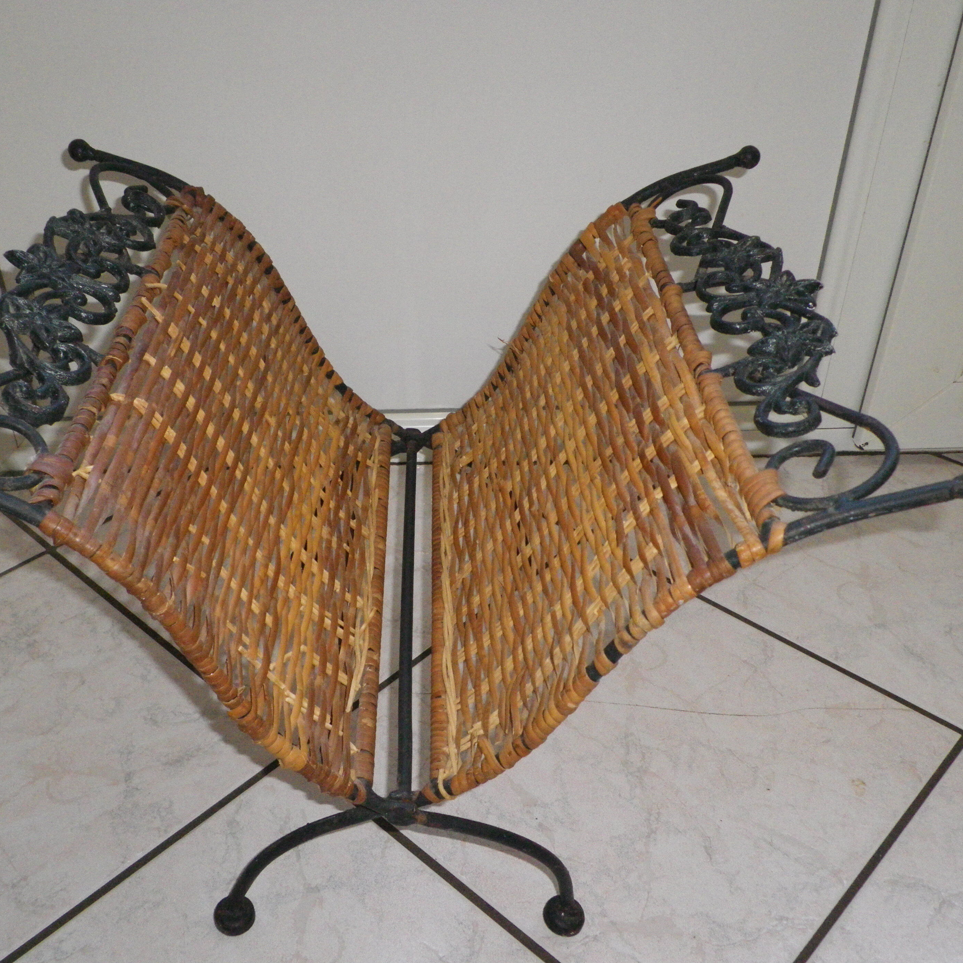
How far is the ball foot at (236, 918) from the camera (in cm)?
66.3
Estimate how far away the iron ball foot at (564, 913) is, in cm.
65.8
